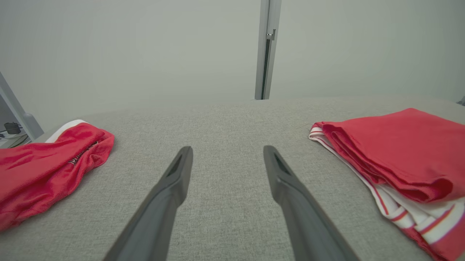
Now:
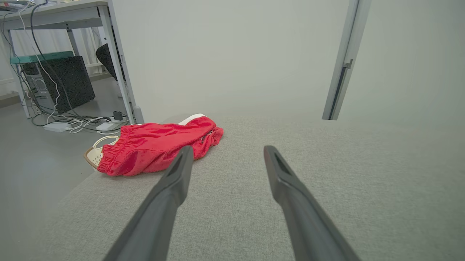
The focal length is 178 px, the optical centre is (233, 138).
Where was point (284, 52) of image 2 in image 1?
[202, 25]
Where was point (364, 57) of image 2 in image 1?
[286, 26]
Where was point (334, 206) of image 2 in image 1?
[258, 233]
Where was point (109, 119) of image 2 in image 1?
[1, 135]
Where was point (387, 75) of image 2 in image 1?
[310, 44]
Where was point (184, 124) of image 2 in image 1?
[53, 140]
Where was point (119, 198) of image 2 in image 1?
out of view
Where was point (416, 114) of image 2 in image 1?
[339, 81]
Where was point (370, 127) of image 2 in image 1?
[298, 104]
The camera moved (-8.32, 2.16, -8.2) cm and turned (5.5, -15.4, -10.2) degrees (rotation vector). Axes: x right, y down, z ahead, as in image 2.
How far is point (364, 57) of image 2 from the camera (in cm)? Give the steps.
In image 1: (286, 26)
Lens distortion: small
Corrected for the turn = (286, 26) rotated by (-5.5, 15.4, 10.2) degrees = (359, 51)
Shift in y = 51 − 57 = -6 px, too small to triangulate
Depth ≈ 65.6 cm
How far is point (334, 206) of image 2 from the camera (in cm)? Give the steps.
In image 1: (258, 233)
Lens distortion: small
Corrected for the turn = (258, 233) rotated by (-5.5, 15.4, 10.2) degrees = (291, 272)
Shift in y = 272 − 206 = 66 px
Pixels from centre = 272 − 138 = 134 px
Depth = (focal length × move down − pixels from centre × move ahead) / shift = (178 × 2.16 − 134 × (-8.2)) / 66 = (384.48 − (-1098.8)) / 66 = 1483.28 / 66 = 22.5 cm
